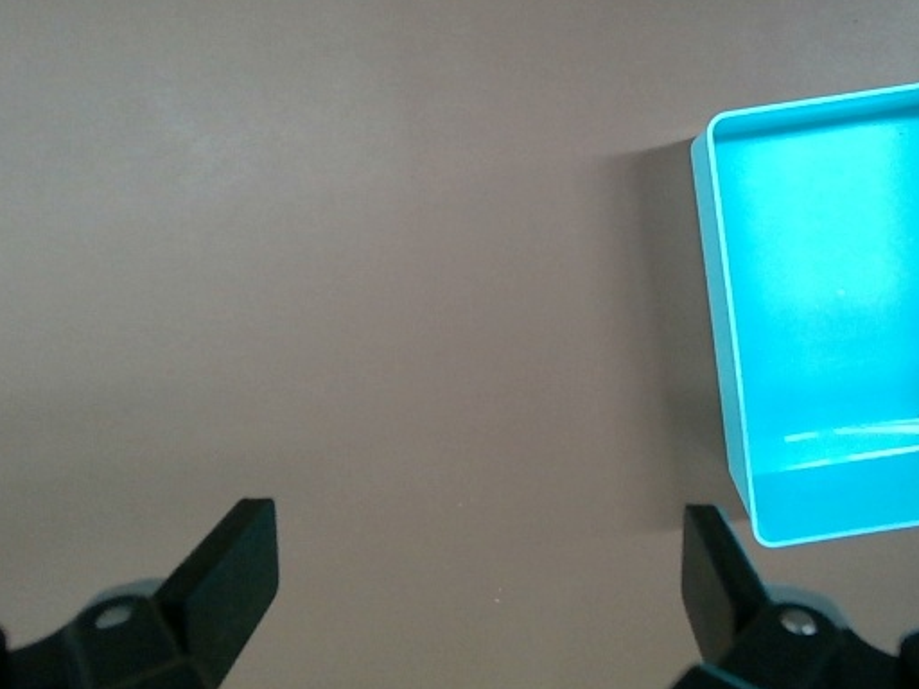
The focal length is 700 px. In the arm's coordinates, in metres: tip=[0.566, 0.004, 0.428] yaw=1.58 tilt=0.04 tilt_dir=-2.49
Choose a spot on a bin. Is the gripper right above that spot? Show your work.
Bin: pixel (722, 316)
Going straight down, the gripper lands at: (528, 293)
Gap right in the picture ≈ 0.153 m
Gap up in the picture ≈ -0.013 m
Picture right, in the arm's axes = (cos(yaw), sin(yaw)) = (cos(1.58), sin(1.58)) = (-0.009, 1.000)
Picture up, in the arm's axes = (-sin(yaw), cos(yaw)) = (-1.000, -0.009)
Move = gap right · picture right + gap up · picture up = 0.153 · (-0.009, 1.000) + (-0.013) · (-1.000, -0.009) = (0.012, 0.153) m
Goal = tip + move = (0.566, 0.004) + (0.012, 0.153) = (0.578, 0.157) m
Distance to move = √(0.012² + 0.153²) = 0.153 m
Lined up (within 0.02 m)? 0.153 ≥ 0.02, so no
